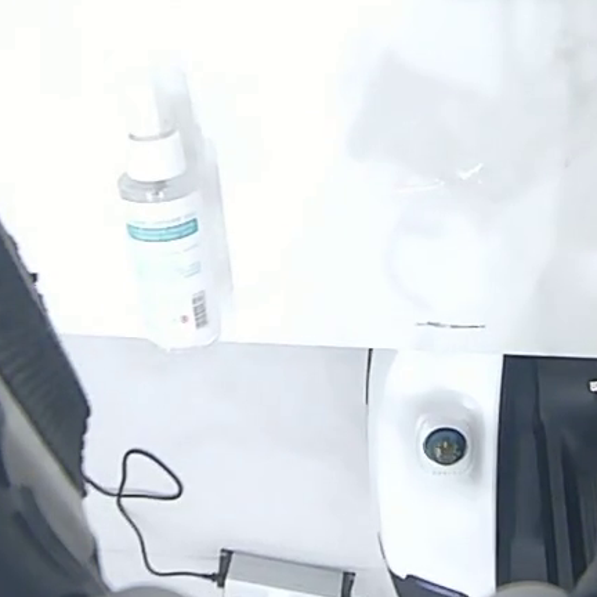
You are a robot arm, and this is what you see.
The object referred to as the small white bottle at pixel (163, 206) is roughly 13 cm long.
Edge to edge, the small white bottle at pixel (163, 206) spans 4 cm.
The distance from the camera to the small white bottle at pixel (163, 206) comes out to 31 cm.
